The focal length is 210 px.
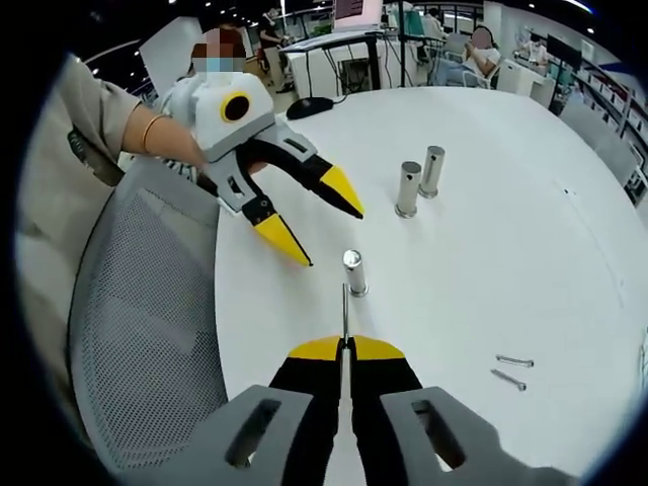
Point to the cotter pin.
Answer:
[343,313]

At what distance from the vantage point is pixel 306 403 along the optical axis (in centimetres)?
4.9

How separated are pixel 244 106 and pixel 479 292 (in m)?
0.268

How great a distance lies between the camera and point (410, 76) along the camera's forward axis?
1529mm

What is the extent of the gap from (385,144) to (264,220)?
253mm

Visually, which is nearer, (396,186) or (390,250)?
(390,250)

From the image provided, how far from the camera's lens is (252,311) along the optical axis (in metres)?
0.200

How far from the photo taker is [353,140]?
0.333 metres

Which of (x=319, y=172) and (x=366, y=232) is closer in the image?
(x=319, y=172)

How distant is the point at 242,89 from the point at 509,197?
1.103 ft

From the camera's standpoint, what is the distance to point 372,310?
185mm

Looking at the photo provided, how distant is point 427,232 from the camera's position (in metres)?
0.218

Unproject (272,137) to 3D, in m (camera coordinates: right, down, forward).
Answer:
(-0.061, -0.100, 0.176)

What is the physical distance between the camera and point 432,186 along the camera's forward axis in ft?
0.756

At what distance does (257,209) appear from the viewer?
15.4 cm

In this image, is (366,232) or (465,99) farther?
(465,99)

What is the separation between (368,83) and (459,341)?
9.073ft

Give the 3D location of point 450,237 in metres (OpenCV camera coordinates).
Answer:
(0.121, -0.007, 0.210)
